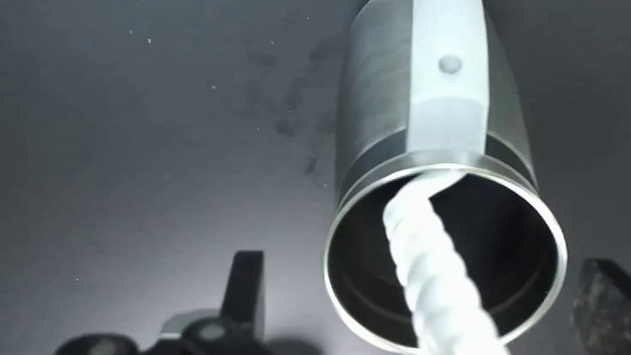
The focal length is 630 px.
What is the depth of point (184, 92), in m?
0.456
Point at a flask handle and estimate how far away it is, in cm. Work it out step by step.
Location: (451, 41)
Endpoints: (410, 53), (488, 56)
Span in the image = √((488 - 410)² + (56 - 53)²) = 78 px
Physical span ≈ 2.6 cm
Depth = focal length × physical span / span in the image = 630 × 2.6 / 78 = 21.0 cm
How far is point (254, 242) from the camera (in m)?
0.521
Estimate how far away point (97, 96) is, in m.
0.466
